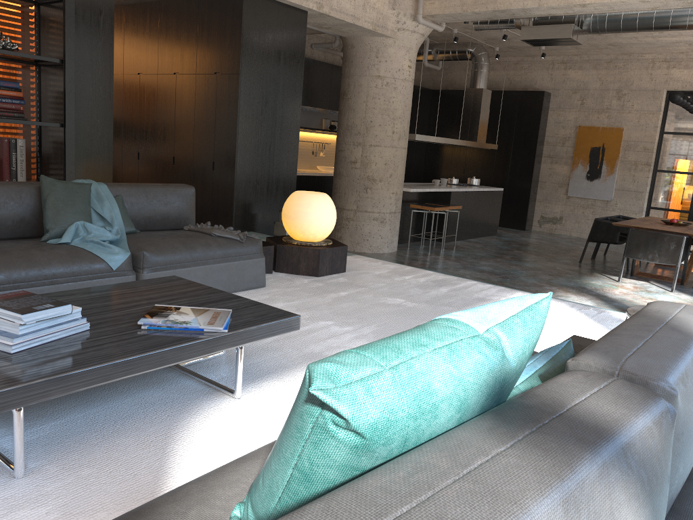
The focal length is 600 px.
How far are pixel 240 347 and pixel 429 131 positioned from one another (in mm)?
12889

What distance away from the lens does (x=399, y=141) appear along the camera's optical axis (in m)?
8.70

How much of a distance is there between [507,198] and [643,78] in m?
3.56

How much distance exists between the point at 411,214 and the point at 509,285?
256 centimetres

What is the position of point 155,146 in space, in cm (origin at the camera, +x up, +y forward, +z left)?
(140, 743, 237)

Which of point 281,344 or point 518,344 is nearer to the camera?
point 518,344

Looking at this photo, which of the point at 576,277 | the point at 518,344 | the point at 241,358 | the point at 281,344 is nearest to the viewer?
the point at 518,344

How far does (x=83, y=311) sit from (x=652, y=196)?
40.7 feet

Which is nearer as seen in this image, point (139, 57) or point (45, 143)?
point (45, 143)

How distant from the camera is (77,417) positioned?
7.11 feet

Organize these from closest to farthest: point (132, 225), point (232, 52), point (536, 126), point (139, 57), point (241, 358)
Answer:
point (241, 358) < point (132, 225) < point (232, 52) < point (139, 57) < point (536, 126)

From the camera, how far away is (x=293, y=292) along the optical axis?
4266 mm

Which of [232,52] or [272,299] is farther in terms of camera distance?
[232,52]

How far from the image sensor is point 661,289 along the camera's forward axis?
7968 mm

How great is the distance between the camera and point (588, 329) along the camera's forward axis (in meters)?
3.97

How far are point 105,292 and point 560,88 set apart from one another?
487 inches

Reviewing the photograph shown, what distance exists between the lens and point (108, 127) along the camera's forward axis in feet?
17.3

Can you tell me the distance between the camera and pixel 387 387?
2.59ft

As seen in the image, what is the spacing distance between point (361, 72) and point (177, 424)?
7.09 m

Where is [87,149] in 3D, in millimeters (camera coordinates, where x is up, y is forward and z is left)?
(948, 5171, 2230)

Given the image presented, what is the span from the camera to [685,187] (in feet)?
39.1

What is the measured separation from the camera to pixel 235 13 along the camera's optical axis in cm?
634

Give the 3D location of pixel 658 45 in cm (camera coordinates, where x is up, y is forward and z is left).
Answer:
(393, 1101, -573)
